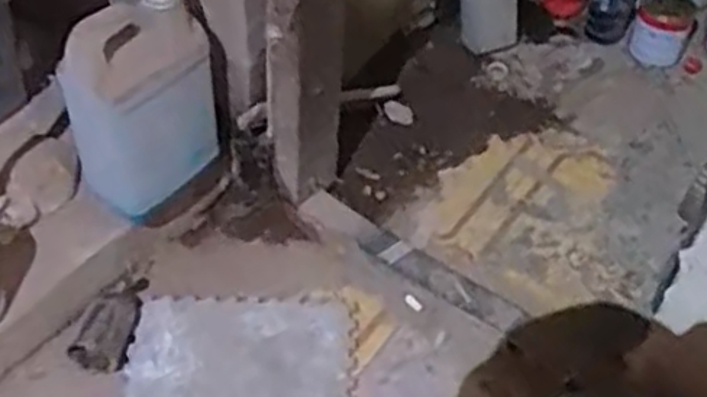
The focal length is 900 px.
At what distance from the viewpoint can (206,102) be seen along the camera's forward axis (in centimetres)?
117.4

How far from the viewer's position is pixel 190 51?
1.12m

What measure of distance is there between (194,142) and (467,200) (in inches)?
17.78

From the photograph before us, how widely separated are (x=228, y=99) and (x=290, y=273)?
0.27 metres

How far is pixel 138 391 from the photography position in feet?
3.96

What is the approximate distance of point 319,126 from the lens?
50.42 inches

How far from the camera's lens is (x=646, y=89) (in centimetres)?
157.3

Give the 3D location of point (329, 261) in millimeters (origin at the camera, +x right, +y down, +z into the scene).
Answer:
(-34, 90, 1330)

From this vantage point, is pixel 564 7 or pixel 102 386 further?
pixel 564 7

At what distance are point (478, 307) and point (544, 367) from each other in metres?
0.12

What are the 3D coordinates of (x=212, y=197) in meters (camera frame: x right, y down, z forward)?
(-0.211, -0.003, 1.374)

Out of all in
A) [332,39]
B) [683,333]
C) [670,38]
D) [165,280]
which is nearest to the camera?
[683,333]

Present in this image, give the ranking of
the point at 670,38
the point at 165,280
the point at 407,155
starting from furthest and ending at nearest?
the point at 670,38
the point at 407,155
the point at 165,280

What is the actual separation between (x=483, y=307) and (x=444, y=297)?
0.191ft

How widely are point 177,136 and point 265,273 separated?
253 mm

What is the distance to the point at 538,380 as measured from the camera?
1235 millimetres

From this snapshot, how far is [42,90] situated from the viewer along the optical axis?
1.40 meters

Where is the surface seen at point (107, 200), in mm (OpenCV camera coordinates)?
(-333, 1, 1255)

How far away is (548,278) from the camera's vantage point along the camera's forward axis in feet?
4.43

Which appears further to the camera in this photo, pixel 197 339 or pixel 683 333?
pixel 197 339

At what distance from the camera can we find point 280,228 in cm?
140.1

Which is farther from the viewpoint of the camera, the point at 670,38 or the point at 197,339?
the point at 670,38

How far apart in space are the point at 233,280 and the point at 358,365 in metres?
0.22
